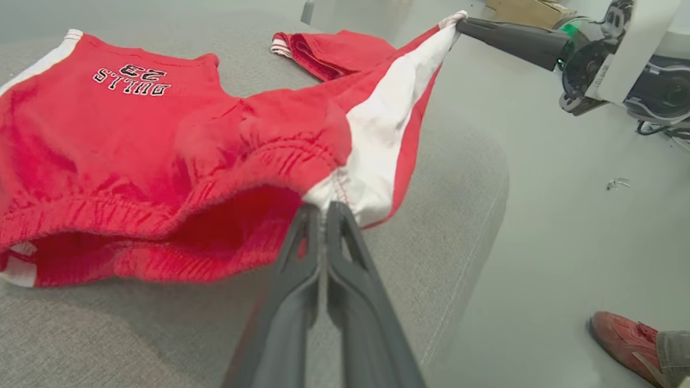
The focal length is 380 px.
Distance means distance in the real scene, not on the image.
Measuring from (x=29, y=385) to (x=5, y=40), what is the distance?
0.684 m

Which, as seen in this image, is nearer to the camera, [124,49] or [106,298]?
[106,298]

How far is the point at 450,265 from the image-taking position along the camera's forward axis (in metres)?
0.345

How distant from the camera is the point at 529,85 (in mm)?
2276

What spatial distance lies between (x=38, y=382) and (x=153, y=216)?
9.0 cm

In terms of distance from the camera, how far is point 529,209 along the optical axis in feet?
4.322

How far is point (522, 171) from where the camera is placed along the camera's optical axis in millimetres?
1490

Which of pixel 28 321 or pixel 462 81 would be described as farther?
pixel 462 81

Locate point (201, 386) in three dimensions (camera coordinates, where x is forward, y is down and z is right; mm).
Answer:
(188, 99, -73)

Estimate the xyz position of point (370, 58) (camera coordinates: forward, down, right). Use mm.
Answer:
(504, -178, 34)

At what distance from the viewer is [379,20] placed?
92.09 inches

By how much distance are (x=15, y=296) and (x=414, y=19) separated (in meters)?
2.781

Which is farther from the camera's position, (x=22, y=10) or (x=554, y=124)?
(x=554, y=124)

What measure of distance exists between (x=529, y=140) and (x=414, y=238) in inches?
62.51

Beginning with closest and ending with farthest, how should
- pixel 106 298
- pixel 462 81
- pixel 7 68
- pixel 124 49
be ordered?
pixel 106 298 < pixel 7 68 < pixel 124 49 < pixel 462 81

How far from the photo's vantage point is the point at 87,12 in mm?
664

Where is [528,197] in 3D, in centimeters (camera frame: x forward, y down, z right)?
(136.6, 1.1, 63.3)

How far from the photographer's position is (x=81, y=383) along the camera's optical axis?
0.540 ft

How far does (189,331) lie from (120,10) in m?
0.769

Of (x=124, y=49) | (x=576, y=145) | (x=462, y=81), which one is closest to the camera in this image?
(x=124, y=49)

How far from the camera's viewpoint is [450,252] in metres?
0.355

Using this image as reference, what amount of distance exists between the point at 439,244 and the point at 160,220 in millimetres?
250

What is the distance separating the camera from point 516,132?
5.693ft
